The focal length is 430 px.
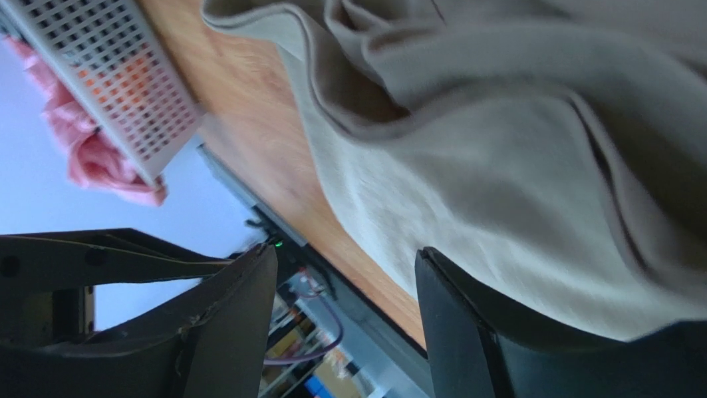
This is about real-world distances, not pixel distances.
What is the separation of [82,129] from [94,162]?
0.051 metres

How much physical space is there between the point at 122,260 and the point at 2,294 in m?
0.047

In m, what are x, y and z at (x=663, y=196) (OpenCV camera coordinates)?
(0.080, -0.001, 0.111)

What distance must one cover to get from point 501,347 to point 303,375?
434.3 cm

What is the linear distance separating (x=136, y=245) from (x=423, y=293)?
168mm

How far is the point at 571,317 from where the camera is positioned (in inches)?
6.00

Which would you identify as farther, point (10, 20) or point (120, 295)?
point (120, 295)

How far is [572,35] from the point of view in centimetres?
10.3

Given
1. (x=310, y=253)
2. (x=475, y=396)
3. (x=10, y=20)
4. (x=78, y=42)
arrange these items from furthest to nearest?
(x=310, y=253) > (x=78, y=42) > (x=10, y=20) > (x=475, y=396)

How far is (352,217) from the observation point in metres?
0.258

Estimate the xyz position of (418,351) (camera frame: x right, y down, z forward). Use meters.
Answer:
(0.067, 0.160, 0.451)

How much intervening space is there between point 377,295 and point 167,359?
1.283 ft

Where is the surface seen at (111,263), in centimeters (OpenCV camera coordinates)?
(-10.6, 2.8, 18.4)

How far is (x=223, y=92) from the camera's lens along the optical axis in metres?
0.411

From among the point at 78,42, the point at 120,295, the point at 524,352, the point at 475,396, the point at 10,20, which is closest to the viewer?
the point at 524,352

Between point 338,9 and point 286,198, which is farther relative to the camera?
point 286,198

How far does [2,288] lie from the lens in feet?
0.480

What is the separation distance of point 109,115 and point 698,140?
49.2 cm

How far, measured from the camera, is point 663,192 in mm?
111

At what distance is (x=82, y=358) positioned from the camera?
4.5 cm

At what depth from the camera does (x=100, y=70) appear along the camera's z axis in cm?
42.8

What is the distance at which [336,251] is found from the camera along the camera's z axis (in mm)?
462

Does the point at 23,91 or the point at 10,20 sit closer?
the point at 10,20
